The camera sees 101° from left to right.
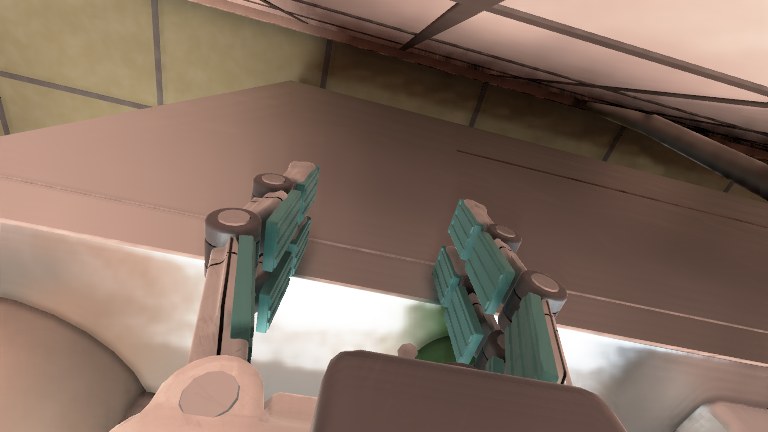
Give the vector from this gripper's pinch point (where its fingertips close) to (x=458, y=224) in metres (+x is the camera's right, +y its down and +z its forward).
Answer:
(0.038, -0.008, 0.003)

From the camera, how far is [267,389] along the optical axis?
18.6 cm

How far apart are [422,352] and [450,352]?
0.017 metres

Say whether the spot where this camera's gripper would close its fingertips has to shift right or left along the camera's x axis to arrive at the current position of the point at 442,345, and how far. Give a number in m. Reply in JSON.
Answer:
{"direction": "right", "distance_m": 0.032}

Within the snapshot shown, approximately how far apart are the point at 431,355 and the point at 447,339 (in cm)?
1.2

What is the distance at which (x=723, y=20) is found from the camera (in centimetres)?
11.0

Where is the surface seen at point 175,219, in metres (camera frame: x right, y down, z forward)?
(-0.110, 0.002, 0.167)

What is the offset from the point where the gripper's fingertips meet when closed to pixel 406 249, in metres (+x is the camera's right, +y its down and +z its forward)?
(0.016, 0.009, 0.049)

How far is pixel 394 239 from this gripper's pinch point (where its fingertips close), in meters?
0.057

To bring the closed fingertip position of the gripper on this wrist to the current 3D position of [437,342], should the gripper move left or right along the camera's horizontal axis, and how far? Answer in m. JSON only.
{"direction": "right", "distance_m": 0.030}

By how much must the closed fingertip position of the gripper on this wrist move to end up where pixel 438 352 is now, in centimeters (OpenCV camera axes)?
(2.9, 5.7, 1.0)

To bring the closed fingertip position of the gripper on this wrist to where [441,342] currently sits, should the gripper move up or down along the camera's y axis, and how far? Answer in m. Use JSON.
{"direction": "down", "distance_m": 0.054}

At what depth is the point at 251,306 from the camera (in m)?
0.065

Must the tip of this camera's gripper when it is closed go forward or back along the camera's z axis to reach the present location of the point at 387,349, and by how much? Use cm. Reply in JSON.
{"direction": "forward", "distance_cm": 2.3}

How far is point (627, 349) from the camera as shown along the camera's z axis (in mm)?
174

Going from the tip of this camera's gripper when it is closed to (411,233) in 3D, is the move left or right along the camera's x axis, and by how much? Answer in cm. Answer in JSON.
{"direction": "right", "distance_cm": 2.1}

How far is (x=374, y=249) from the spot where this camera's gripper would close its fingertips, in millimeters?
41

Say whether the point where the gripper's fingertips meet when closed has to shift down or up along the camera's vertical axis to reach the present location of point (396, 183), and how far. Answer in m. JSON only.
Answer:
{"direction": "up", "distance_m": 0.043}

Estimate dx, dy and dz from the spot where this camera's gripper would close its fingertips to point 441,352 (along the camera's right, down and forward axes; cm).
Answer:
(3.1, 5.7, 0.9)
